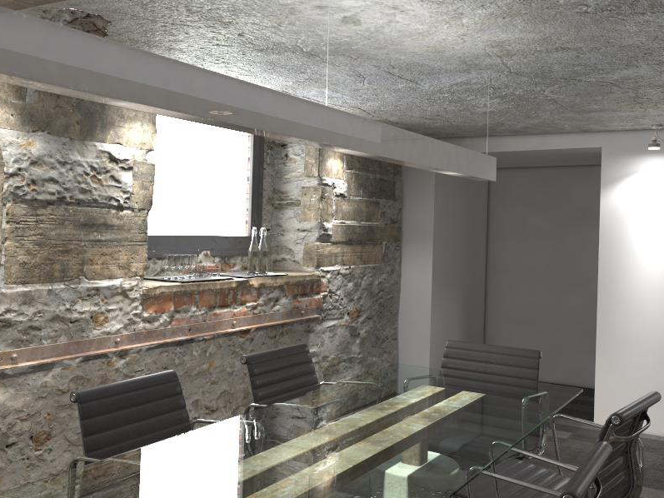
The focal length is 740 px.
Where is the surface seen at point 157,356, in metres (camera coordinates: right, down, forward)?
(-0.89, 0.55, 3.73)

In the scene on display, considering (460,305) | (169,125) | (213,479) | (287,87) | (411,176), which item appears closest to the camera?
(213,479)

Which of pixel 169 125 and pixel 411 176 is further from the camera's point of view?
pixel 411 176

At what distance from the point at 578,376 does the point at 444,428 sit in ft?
15.5

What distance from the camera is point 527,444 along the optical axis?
3427mm

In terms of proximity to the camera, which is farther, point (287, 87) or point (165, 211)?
point (165, 211)

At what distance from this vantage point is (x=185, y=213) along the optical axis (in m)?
4.47

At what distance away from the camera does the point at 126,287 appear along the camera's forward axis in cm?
353

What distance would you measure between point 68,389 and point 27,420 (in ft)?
0.74

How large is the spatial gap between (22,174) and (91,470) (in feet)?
4.88

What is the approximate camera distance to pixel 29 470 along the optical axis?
3.11m

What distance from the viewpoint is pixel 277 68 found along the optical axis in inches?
140

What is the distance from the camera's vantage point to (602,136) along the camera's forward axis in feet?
17.8

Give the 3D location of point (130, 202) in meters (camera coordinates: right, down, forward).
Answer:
(-0.97, -0.22, 3.53)

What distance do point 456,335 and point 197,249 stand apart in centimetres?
297

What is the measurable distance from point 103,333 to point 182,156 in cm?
140

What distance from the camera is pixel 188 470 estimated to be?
204cm

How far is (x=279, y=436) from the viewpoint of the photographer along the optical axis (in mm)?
2388

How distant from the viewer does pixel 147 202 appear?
363 cm

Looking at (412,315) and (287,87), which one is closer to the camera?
(287,87)

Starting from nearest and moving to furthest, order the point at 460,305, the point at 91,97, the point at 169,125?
the point at 91,97 → the point at 169,125 → the point at 460,305

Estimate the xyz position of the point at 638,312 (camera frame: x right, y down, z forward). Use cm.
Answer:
(217, 45, 533)

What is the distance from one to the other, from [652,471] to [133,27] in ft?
12.5
